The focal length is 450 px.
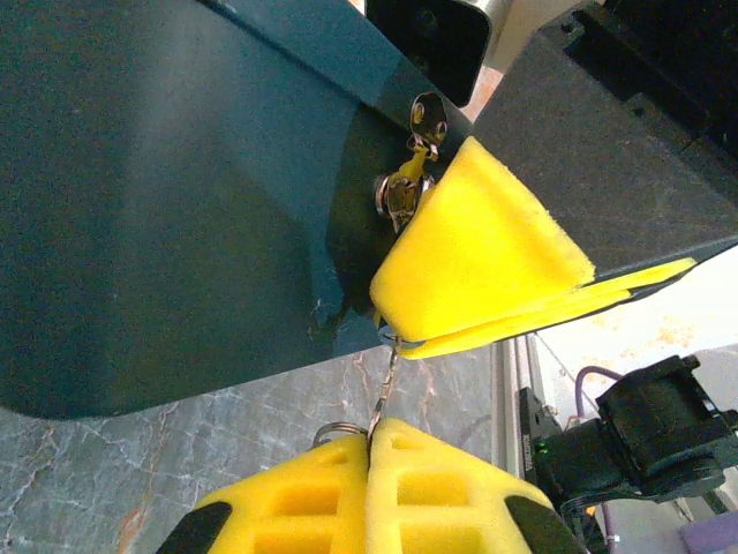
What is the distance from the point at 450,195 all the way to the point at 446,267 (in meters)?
0.014

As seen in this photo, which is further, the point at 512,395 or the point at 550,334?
the point at 550,334

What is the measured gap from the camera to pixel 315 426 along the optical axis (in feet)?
0.732

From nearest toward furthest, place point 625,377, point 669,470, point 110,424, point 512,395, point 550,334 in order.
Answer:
point 110,424 → point 669,470 → point 625,377 → point 512,395 → point 550,334

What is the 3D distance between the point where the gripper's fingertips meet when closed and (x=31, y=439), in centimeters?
10.6

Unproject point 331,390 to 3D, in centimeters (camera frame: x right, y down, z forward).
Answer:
(-1.7, 6.1, 24.8)

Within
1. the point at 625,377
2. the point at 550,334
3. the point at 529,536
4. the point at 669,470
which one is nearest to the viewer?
the point at 529,536

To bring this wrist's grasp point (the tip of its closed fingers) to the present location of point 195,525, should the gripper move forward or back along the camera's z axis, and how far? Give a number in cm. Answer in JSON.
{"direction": "back", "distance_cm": 3.4}

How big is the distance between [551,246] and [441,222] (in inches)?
0.84

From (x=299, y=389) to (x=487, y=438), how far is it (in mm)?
203

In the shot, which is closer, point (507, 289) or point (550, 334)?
point (507, 289)

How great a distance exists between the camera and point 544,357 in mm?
638

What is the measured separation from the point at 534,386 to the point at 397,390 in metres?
0.297

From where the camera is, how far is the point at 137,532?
13.9 centimetres

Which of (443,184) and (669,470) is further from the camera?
(669,470)

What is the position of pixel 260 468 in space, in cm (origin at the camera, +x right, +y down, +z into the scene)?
(-4.3, 7.8, 18.6)

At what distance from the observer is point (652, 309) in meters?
0.625

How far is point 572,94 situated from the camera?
0.088m

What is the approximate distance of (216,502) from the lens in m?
0.065

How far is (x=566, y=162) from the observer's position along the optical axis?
0.087m

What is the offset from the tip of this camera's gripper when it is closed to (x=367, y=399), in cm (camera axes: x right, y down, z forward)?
(0.1, 3.7, 17.4)

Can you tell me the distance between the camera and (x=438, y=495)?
72mm

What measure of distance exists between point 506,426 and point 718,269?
0.392 meters

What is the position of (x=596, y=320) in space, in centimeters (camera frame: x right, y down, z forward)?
(33.9, 6.1, 65.6)

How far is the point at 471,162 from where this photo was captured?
8.9cm

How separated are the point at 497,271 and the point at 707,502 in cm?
132.5

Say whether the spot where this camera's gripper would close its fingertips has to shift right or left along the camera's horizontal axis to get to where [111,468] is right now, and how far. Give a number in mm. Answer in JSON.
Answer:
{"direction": "left", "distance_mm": 82}
